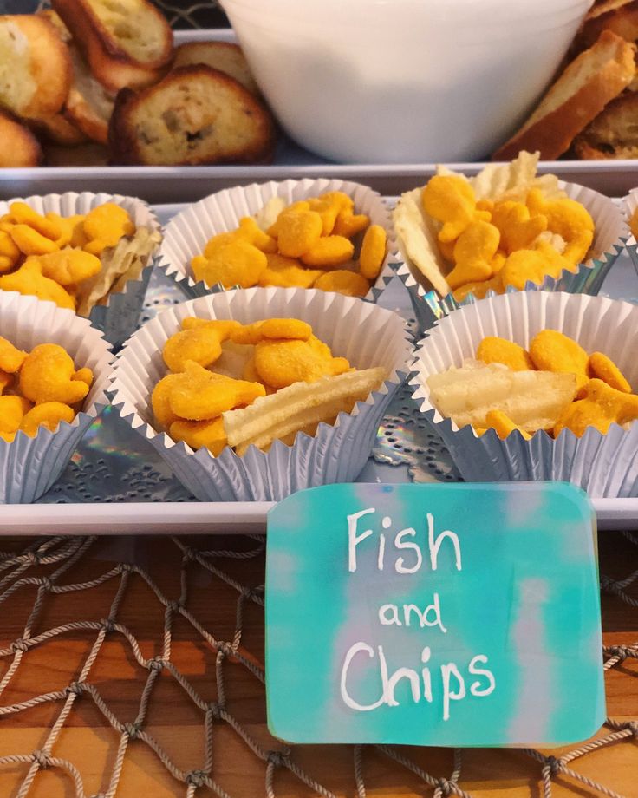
Prompt: Width across the snack in paper cup seen at (x=271, y=408), please.
Response: roughly 6.6 centimeters

Prompt: gripper aperture needed for the handwritten sign seen at (x=432, y=615)?
Response: roughly 6.3 centimeters

Prompt: Would a 10 centimeters slot accommodate the pleated paper liner seen at (x=281, y=460) widthwise? (Y/N)
Response: Y

Prompt: From this vantage point, how far off is the snack in paper cup seen at (x=271, y=408)?
Response: roughly 26.5 centimeters

Prompt: I need to know which is nearer the camera, the toasted bread slice seen at (x=190, y=122) or the handwritten sign seen at (x=432, y=615).
Response: the handwritten sign

